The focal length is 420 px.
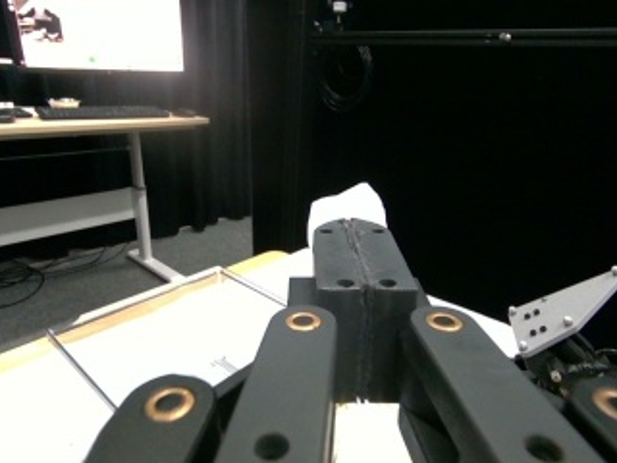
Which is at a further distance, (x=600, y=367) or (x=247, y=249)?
(x=247, y=249)

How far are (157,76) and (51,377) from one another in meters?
1.850

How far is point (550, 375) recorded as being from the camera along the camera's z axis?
11.37 inches

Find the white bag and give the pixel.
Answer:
[342,205]

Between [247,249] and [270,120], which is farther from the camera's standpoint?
[247,249]

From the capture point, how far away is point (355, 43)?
53.78 inches

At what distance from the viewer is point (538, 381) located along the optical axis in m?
0.325

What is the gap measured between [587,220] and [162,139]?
1.878 meters

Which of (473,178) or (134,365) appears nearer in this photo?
(134,365)

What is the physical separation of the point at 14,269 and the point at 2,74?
0.829 meters

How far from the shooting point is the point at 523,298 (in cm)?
121.7

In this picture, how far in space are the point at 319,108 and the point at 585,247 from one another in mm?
985

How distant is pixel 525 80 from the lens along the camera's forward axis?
110.2 cm

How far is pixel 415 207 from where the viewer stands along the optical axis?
1.406 m

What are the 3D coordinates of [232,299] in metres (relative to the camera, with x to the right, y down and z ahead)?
(-0.100, 0.090, 0.551)

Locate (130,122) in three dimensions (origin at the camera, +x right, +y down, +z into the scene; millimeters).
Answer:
(-593, -363, 1386)

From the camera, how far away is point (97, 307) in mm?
1642

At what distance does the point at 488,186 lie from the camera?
1.221 metres
